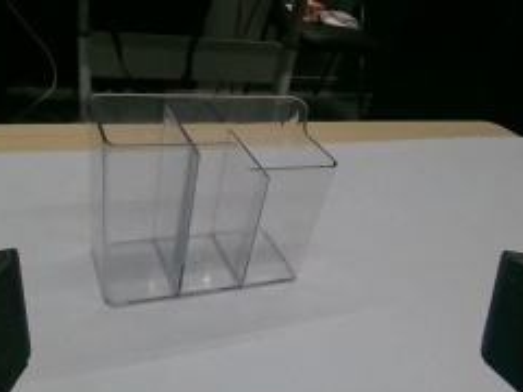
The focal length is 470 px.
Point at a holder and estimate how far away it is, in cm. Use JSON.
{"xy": [212, 170], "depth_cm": 24.2}
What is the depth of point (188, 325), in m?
0.268
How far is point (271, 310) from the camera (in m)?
0.288
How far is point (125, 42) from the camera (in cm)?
153.2
